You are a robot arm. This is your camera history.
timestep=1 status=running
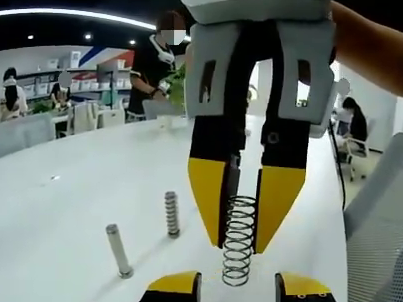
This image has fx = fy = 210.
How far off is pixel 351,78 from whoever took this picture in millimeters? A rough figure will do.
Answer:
3720
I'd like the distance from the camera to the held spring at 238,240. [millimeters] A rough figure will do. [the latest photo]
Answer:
100
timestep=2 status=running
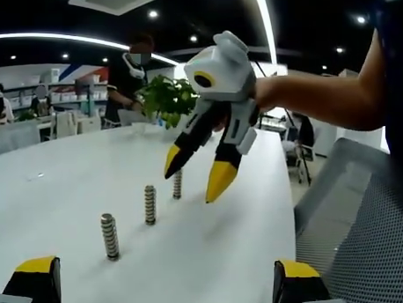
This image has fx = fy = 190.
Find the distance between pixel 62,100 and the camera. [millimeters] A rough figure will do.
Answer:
3349
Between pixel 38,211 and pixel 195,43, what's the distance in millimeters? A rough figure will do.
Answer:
4914
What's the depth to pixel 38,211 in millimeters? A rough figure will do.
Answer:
214
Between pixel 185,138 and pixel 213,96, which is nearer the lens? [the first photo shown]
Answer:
pixel 213,96
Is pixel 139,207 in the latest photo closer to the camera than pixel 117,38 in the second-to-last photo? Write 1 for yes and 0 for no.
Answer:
1
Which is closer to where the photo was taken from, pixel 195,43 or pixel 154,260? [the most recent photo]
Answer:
pixel 154,260
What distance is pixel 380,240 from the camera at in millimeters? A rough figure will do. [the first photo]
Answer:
188
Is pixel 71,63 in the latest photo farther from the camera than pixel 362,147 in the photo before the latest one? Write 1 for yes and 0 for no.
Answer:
1
